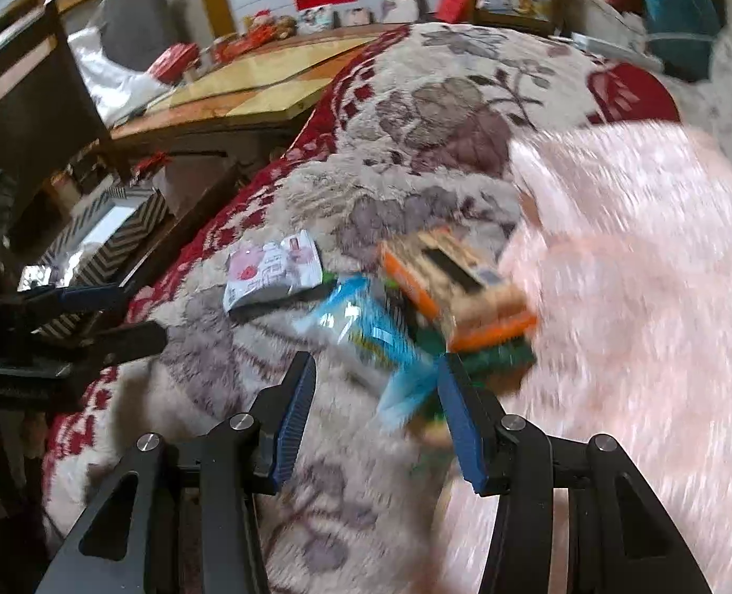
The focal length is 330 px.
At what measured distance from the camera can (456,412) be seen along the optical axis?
0.09 metres

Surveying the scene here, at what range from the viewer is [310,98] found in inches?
19.75

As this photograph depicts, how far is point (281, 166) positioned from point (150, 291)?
0.717 feet

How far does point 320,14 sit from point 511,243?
85.51 inches

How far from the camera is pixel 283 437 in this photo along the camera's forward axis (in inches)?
3.03

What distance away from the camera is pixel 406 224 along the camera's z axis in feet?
0.90

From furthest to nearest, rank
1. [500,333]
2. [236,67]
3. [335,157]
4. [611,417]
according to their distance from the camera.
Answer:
[236,67] > [335,157] > [500,333] > [611,417]

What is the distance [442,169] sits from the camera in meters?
0.34

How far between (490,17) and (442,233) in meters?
1.25

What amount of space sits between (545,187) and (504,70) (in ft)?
0.87

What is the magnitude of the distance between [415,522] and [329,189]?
0.970 feet

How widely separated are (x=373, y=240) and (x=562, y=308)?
0.17 meters

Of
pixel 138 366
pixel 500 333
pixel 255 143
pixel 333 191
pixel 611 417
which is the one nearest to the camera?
pixel 611 417

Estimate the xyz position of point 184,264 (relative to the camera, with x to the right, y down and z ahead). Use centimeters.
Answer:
(-19.0, -3.3, 30.1)

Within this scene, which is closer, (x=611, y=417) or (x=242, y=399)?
(x=611, y=417)

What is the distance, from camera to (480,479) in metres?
0.07

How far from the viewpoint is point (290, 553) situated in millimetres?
138

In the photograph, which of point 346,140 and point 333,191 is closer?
point 333,191

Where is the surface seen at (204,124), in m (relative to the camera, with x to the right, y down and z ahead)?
(-0.355, -0.371, 0.573)

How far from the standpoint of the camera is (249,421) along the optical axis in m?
0.08

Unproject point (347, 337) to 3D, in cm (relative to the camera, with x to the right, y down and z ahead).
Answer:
(-0.9, 2.0, 16.0)

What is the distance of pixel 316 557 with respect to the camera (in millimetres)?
137

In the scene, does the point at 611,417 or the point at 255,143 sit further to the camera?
the point at 255,143
